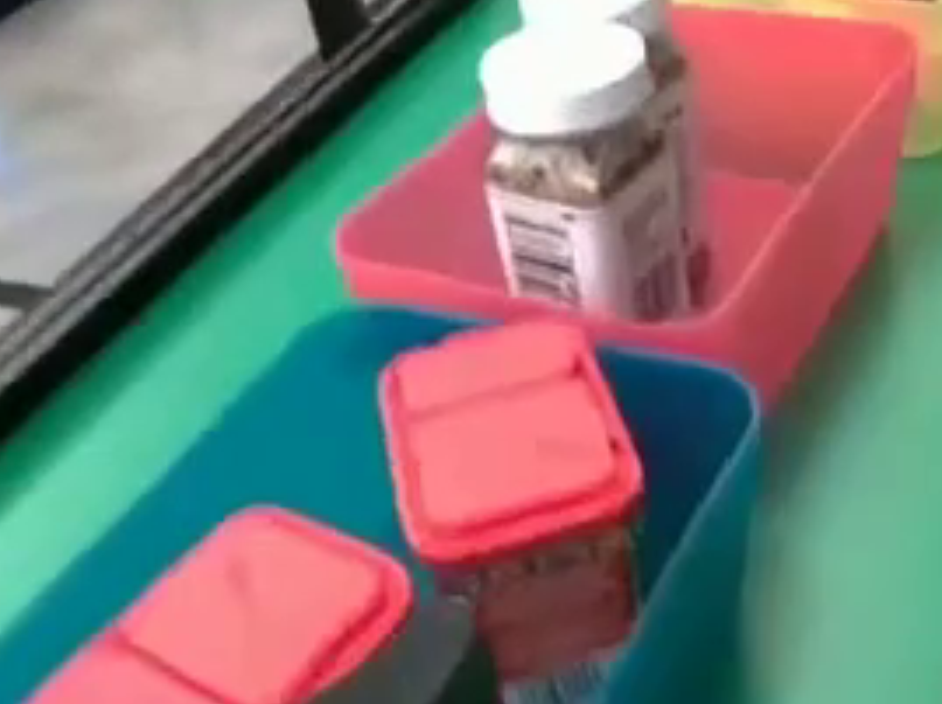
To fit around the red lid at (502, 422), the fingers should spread 5.0 centimetres.
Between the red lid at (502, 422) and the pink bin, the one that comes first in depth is the red lid.
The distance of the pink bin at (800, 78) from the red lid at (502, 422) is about 27.4 centimetres.
